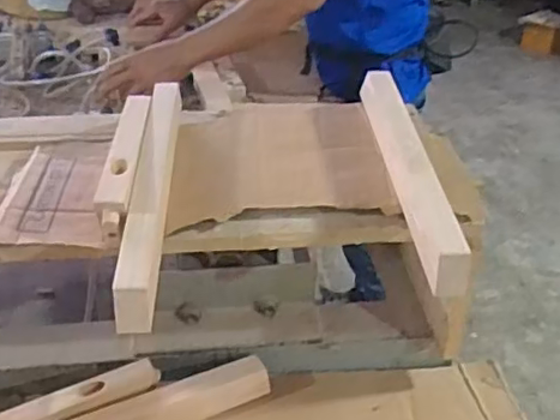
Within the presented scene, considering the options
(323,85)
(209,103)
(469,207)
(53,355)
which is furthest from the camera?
(323,85)

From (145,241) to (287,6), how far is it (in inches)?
27.05

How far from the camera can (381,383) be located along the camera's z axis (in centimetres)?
90.8

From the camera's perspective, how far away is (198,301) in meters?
0.933

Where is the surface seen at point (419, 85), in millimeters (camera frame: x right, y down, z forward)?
(319, -285, 1577)

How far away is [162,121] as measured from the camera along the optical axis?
832mm

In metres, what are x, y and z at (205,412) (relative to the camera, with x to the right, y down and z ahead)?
(-0.091, 0.246, 0.838)

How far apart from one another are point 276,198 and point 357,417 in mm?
305

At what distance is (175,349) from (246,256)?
150 millimetres

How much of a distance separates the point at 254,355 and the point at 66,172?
1.065 ft

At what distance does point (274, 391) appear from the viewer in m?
0.884

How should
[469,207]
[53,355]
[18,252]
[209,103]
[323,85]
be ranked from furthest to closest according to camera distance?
[323,85] > [209,103] > [53,355] > [469,207] > [18,252]

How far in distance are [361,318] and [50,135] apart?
1.646ft

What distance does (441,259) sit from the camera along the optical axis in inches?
24.64

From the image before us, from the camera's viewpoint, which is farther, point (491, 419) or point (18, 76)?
point (18, 76)

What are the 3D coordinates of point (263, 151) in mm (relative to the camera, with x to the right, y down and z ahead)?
(-21, -74, 874)

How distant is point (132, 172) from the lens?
0.719 metres

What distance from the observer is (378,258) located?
106.0 centimetres

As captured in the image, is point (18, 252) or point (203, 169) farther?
point (203, 169)

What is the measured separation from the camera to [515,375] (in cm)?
194.8

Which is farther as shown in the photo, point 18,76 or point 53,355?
point 18,76

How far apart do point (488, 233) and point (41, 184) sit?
2.043 m

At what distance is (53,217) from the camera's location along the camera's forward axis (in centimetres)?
73.5
